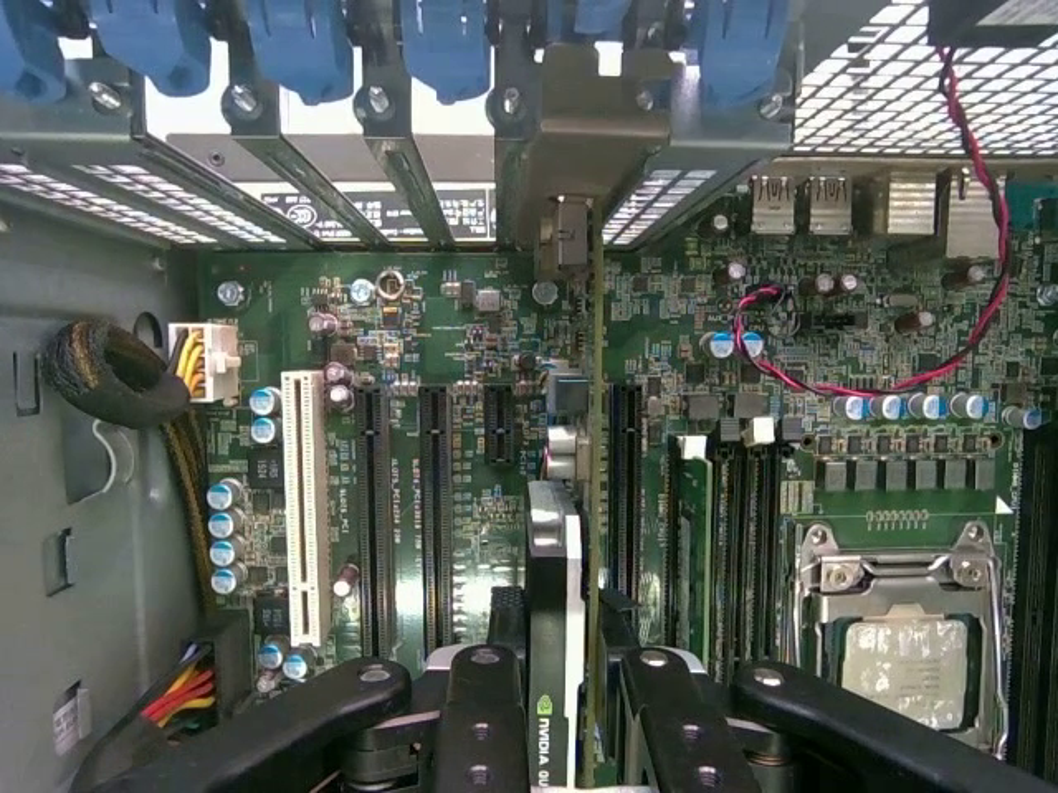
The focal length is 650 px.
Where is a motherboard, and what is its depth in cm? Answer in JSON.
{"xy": [829, 536], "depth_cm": 21.9}
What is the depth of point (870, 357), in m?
0.216
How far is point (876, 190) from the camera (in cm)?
18.9
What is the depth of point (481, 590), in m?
0.217
